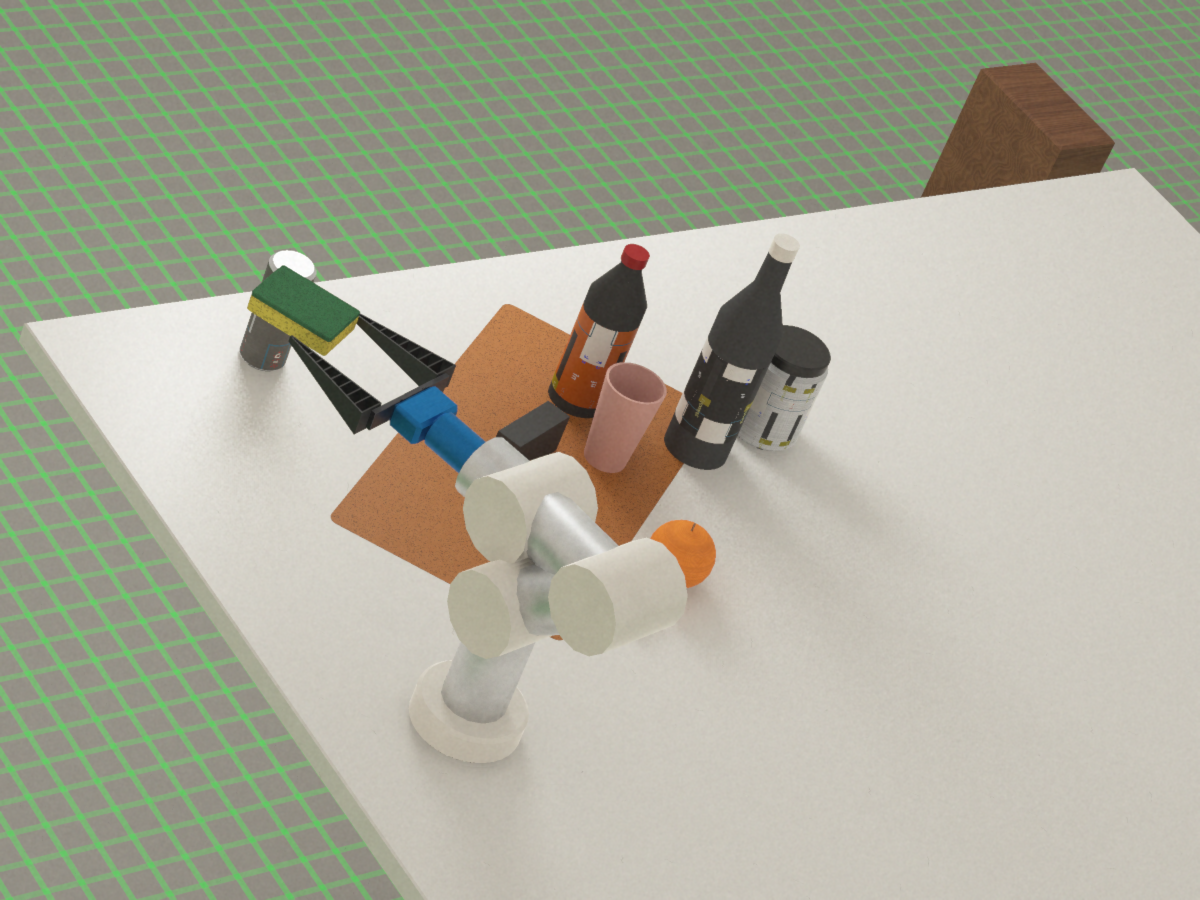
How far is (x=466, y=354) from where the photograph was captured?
401.0cm

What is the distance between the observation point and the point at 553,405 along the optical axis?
390.3 cm

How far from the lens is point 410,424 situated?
11.383 feet

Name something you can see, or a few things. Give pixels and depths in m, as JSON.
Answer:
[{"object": "jar", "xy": [787, 391], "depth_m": 3.993}, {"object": "cup", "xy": [622, 415], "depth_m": 3.868}]

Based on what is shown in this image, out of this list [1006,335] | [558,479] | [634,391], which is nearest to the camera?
[558,479]

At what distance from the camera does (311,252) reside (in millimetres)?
5378

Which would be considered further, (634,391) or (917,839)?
(634,391)

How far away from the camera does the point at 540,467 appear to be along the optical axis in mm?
3430

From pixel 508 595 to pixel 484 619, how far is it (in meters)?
0.041

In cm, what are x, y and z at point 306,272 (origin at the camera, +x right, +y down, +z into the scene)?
(-31.6, -19.1, 380.1)

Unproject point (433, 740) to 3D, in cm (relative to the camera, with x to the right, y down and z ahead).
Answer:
(-16.5, 28.7, 349.0)

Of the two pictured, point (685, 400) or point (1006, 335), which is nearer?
point (685, 400)

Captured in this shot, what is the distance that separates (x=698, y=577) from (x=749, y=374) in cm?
25.9

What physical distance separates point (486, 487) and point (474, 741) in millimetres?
260

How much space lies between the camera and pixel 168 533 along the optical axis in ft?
11.879

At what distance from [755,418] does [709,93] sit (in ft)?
7.082

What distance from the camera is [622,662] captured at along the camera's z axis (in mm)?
3690

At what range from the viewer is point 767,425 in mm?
4024
